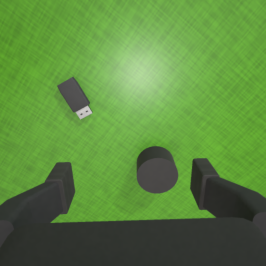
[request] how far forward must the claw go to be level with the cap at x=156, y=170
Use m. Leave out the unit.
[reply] 0.048
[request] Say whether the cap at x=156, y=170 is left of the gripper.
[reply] No.
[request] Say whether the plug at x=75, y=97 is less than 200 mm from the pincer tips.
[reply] Yes.
